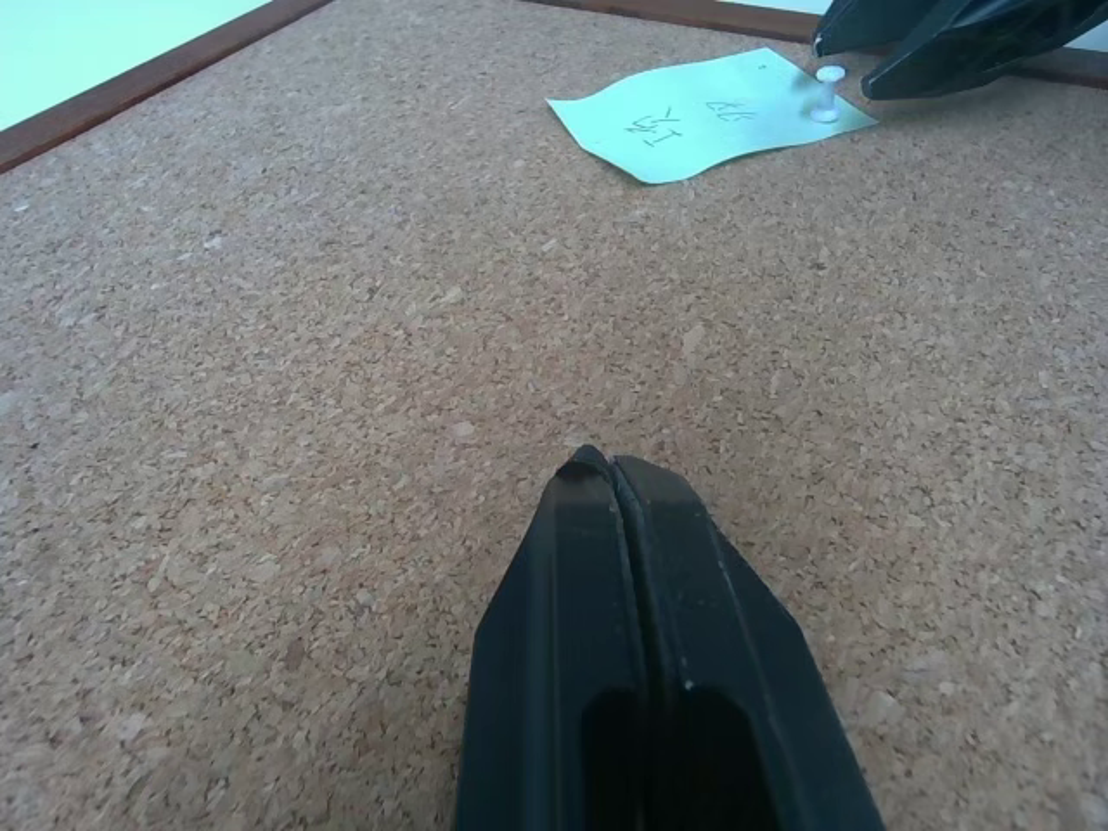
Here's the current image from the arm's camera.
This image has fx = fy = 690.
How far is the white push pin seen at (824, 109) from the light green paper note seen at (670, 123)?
4.2 cm

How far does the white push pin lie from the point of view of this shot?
18.1 cm

